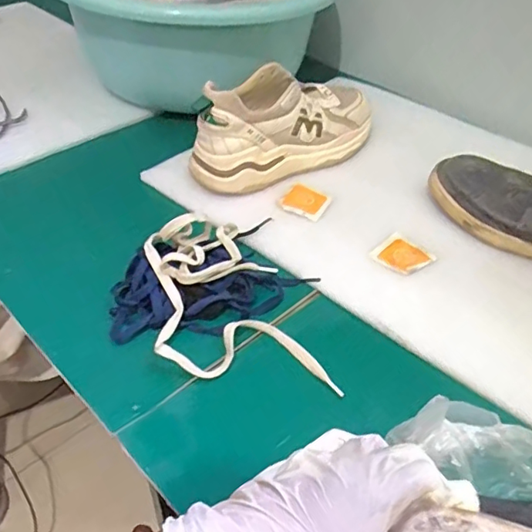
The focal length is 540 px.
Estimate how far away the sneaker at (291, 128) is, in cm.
60.4
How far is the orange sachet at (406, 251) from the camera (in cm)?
51.1
